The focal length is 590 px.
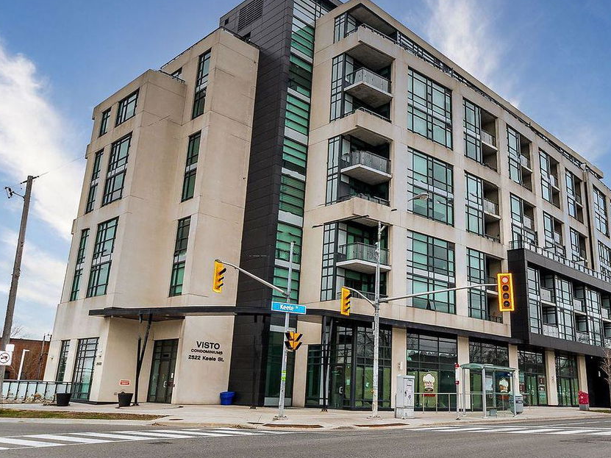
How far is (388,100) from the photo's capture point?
1649 inches

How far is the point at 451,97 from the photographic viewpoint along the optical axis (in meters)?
45.6

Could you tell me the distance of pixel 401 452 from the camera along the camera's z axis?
1355cm

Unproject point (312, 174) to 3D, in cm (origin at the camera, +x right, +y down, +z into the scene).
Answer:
(58, -384, 4122)

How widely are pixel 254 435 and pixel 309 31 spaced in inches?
1340

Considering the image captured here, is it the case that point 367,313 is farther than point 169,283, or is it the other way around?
point 169,283

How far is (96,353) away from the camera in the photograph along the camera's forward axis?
40.0 metres

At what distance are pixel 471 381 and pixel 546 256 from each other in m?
14.6

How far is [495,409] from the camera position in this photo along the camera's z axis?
1385 inches

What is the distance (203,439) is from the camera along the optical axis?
16.5m

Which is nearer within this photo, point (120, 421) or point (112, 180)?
point (120, 421)

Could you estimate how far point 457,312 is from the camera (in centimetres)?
4049

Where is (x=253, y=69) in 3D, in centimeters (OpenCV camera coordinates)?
(-382, -1192, 4392)

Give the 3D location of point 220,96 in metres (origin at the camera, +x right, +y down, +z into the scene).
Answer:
(-5.88, -9.32, 41.69)

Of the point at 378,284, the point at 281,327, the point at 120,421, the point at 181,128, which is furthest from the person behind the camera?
the point at 181,128

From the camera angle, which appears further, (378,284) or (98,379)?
(98,379)

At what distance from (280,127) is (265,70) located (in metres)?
5.70

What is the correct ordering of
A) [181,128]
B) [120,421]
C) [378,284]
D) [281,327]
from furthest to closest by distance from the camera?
1. [181,128]
2. [281,327]
3. [378,284]
4. [120,421]

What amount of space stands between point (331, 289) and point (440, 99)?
18104mm

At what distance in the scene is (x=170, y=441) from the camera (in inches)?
629

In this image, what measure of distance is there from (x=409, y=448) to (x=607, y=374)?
43.4 m

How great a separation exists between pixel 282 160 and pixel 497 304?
20.0 meters

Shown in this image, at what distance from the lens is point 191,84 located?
44713 mm
